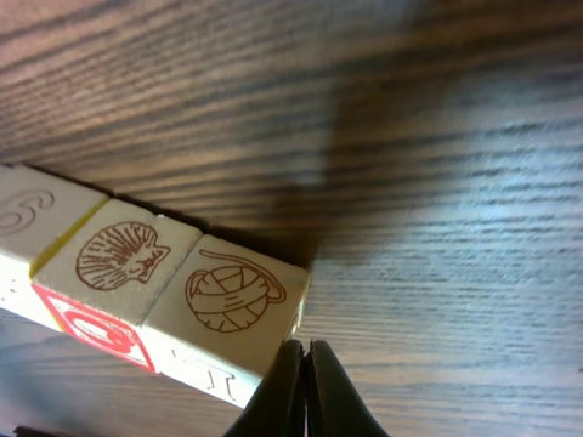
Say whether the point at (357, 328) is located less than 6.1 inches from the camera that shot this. Yes
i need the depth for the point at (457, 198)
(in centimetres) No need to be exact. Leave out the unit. 8
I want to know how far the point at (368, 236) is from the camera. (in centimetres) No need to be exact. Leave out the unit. 9
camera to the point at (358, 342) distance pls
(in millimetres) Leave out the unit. 125
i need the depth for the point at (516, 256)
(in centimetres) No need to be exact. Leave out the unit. 8
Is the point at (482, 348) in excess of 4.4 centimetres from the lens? Yes
